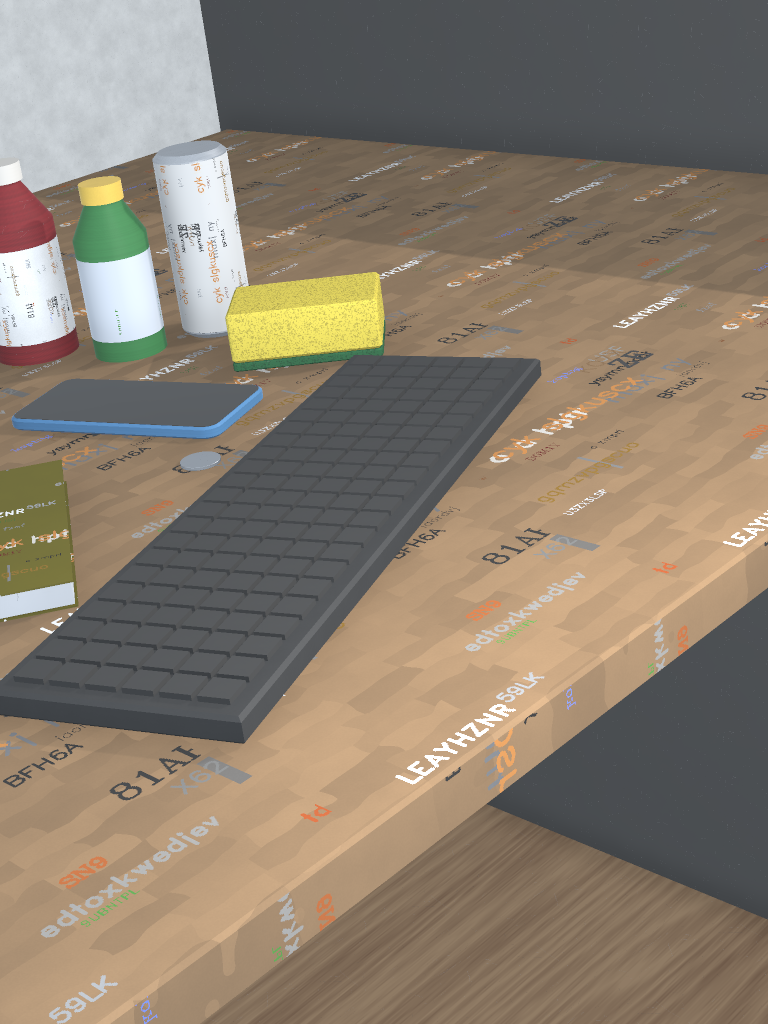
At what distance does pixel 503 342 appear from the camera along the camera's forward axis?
3.795ft

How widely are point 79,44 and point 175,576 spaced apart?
10.970 ft

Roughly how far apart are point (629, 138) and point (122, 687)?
3.155 ft

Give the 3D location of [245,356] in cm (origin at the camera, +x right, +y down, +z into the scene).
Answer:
(-9.5, -10.6, 116.2)

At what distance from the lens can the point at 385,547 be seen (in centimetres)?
86.1

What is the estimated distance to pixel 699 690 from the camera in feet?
5.764

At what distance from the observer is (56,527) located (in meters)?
0.927

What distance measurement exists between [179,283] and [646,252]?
0.358 metres

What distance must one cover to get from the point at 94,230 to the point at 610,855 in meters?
1.073

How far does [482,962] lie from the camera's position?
1811mm

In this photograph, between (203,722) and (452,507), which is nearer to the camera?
(203,722)

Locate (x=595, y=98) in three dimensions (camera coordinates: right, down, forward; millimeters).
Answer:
(194, -379, 1559)

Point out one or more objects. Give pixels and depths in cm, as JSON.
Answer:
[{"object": "phone", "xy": [139, 408], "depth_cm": 110.2}, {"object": "coin", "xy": [200, 461], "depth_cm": 102.3}]

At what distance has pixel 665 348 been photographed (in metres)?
1.108

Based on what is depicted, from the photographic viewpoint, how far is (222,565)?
0.854 m

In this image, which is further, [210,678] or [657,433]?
[657,433]

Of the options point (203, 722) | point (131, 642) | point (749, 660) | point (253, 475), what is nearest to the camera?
point (203, 722)

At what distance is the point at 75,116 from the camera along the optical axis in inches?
156.56
